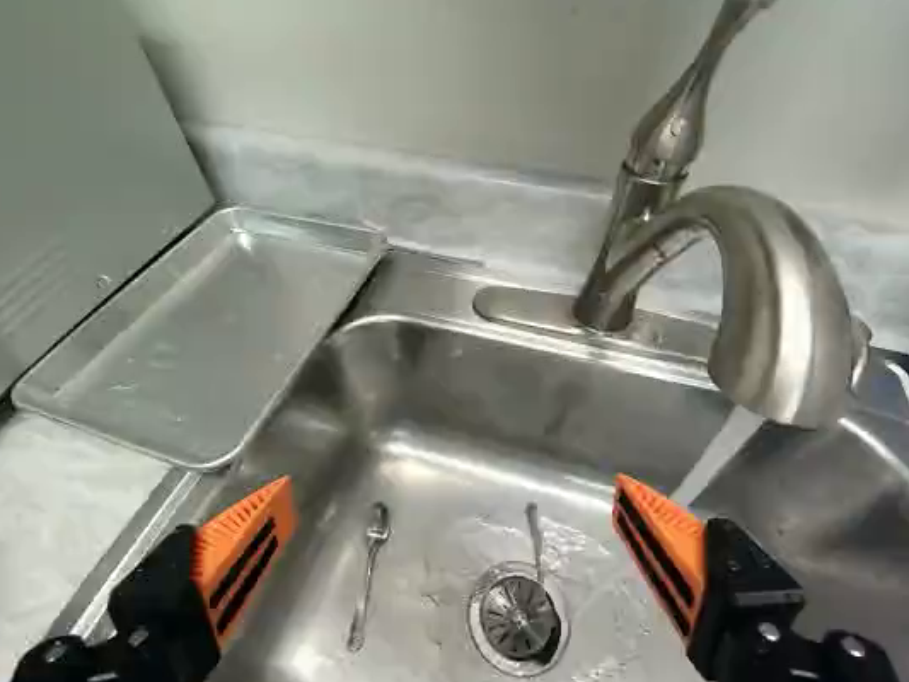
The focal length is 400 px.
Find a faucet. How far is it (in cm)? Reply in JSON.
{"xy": [788, 350], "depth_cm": 15.1}
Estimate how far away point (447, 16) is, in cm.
33.9
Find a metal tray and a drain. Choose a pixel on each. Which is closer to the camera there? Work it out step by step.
Metal tray: at (174, 372), depth ≈ 38.2 cm
Drain: at (515, 624), depth ≈ 44.7 cm
Depths: 38.2 < 44.7
Answer: metal tray
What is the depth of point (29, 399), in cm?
33.9
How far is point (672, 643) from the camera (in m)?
0.43
